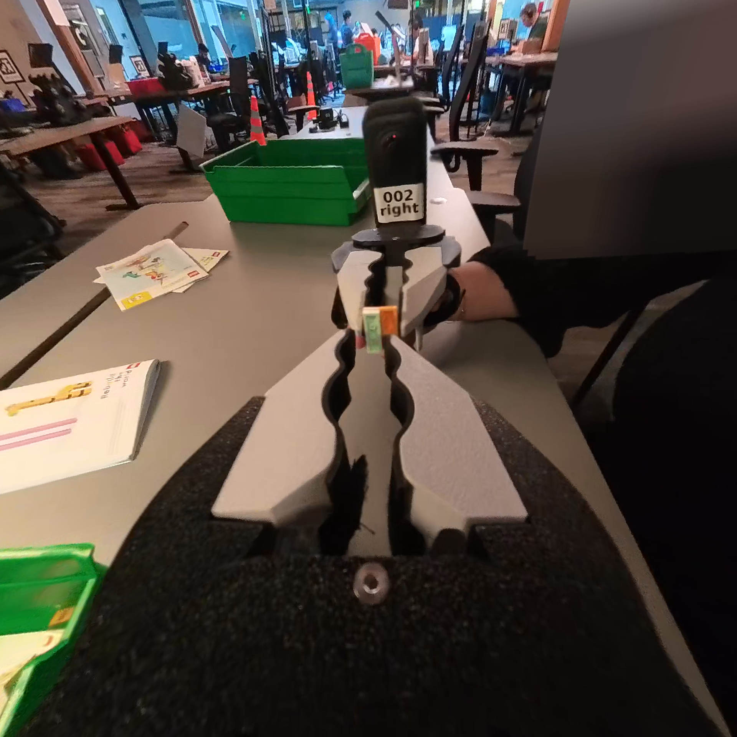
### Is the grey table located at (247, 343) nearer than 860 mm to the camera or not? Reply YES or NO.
YES

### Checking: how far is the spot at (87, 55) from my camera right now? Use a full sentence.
The spot at (87, 55) lies at roughly 4632 mm from the camera.

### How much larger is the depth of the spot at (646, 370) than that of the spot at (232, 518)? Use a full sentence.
From the viewpoint, the spot at (646, 370) is farther than the spot at (232, 518) by approximately 172 mm.

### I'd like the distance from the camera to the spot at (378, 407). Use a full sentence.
Seen from the camera, the spot at (378, 407) lies at a depth of 292 mm.

